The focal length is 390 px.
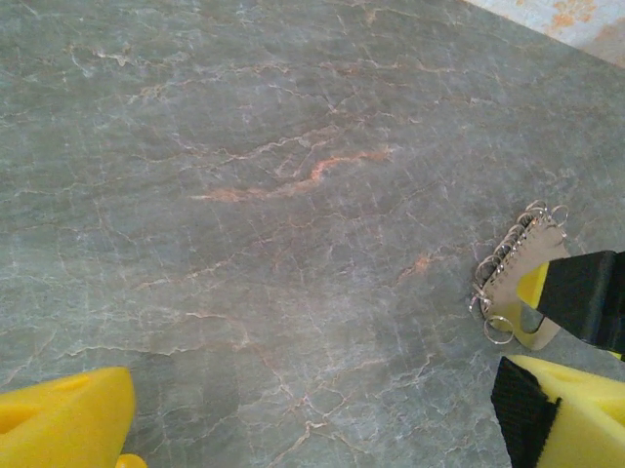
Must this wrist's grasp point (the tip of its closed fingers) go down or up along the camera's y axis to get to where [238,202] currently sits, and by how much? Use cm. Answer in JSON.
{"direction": "up", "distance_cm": 5.8}

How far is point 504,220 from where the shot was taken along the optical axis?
0.366 metres

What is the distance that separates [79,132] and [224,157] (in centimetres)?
9.3

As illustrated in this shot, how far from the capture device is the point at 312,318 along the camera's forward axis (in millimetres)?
265

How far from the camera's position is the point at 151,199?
0.250m

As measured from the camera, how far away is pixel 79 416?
7.4 centimetres

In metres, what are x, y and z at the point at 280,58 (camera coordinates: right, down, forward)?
(-0.023, -0.152, 0.328)

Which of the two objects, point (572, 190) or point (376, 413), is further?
point (572, 190)

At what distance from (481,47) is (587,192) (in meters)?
0.206

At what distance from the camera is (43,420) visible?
0.066m

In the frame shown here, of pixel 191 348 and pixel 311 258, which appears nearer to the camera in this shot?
pixel 191 348

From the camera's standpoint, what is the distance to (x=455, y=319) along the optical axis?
0.308 metres

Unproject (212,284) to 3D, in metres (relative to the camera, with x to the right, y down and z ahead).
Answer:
(-0.061, 0.032, 0.247)

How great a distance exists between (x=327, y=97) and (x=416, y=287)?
177mm

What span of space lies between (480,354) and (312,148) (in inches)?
8.42

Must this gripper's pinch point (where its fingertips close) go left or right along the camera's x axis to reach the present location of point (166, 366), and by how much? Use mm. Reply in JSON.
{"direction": "left", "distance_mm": 84}

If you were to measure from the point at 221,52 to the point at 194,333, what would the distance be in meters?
0.221

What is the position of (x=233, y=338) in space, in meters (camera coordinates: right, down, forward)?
(-0.046, 0.065, 0.241)

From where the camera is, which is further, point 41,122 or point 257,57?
point 257,57

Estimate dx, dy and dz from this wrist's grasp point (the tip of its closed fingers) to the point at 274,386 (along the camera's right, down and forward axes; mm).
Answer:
(-22, 61, 148)

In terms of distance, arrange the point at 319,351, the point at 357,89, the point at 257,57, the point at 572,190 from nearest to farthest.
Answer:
the point at 319,351 < the point at 257,57 < the point at 357,89 < the point at 572,190

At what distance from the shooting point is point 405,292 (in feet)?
0.981

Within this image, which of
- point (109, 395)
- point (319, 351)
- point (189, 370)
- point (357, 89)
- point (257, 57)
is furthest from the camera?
point (357, 89)

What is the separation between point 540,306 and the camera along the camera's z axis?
0.259 meters

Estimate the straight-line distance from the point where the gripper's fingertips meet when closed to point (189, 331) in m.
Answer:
0.159

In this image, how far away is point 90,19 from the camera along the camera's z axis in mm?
274

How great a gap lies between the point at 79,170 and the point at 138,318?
3.97 inches
